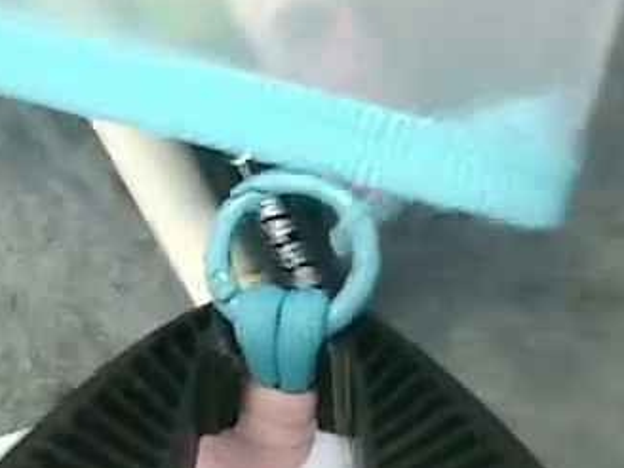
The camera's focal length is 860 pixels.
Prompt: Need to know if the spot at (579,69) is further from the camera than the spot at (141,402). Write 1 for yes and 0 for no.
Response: 1

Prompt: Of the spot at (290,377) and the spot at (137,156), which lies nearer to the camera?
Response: the spot at (290,377)

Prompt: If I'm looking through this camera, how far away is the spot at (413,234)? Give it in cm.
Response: 16.3cm

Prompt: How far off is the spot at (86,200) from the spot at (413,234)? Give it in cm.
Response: 6.2cm

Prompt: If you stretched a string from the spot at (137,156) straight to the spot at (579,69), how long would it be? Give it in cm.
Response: 8.1cm

